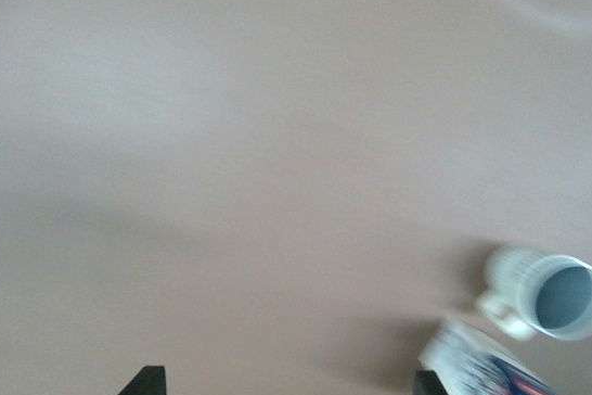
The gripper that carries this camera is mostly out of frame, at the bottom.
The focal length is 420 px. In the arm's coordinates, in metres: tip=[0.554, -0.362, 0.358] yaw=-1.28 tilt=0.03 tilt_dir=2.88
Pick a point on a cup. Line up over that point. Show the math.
Cup: pixel (561, 296)
Going straight down, the gripper lands at: (313, 250)
Offset right in the image ≈ 0.294 m
Offset up in the image ≈ -0.057 m
Image right, in the arm's axes = (cos(yaw), sin(yaw)) = (cos(-1.28), sin(-1.28)) = (0.287, -0.958)
Image up, in the arm's axes = (-sin(yaw), cos(yaw)) = (0.958, 0.287)
Move = offset right * image right + offset up * image up = 0.294 * (0.287, -0.958) + (-0.057) * (0.958, 0.287) = (0.030, -0.298) m
Target = tip + move = (0.554, -0.362) + (0.030, -0.298) = (0.584, -0.660) m
Length of the move = sqrt(0.030^2 + (-0.298)^2) = 0.300 m
Already lined up (within 0.02 m)? 0.300 >= 0.02, so no
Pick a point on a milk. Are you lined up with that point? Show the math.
Milk: pixel (505, 383)
Going straight down, the gripper lands at: (313, 250)
Offset right in the image ≈ 0.186 m
Offset up in the image ≈ -0.113 m
Image right, in the arm's axes = (cos(yaw), sin(yaw)) = (cos(-1.28), sin(-1.28)) = (0.287, -0.958)
Image up, in the arm's axes = (-sin(yaw), cos(yaw)) = (0.958, 0.287)
Move = offset right * image right + offset up * image up = 0.186 * (0.287, -0.958) + (-0.113) * (0.958, 0.287) = (-0.055, -0.211) m
Target = tip + move = (0.554, -0.362) + (-0.055, -0.211) = (0.499, -0.573) m
Length of the move = sqrt((-0.055)^2 + (-0.211)^2) = 0.218 m
Lined up (within 0.02 m)? 0.218 >= 0.02, so no
